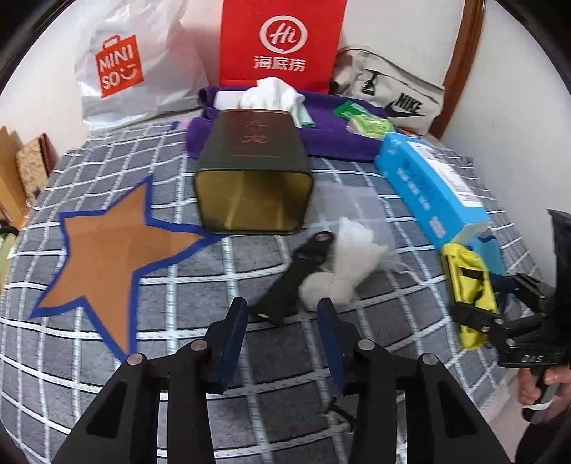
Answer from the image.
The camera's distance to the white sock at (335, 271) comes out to 14.7 centimetres.
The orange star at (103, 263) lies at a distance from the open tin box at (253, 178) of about 14.0 centimetres.
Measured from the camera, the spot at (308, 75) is 33.4 centimetres away.
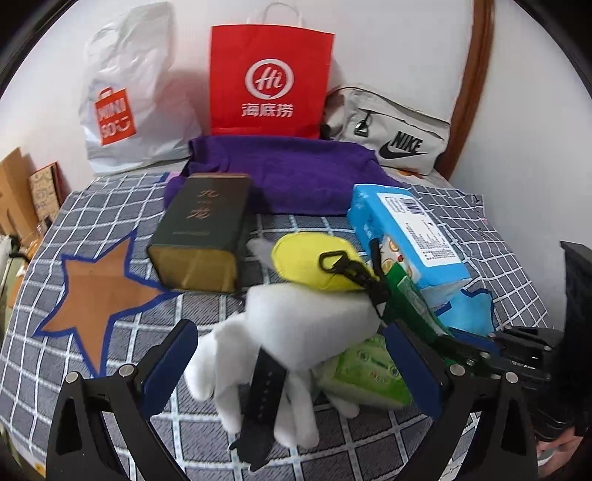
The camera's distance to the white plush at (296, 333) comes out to 10.7 centimetres.
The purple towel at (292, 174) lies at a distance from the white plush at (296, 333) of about 31.3 centimetres.
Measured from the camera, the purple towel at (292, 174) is 36.5 centimetres away.
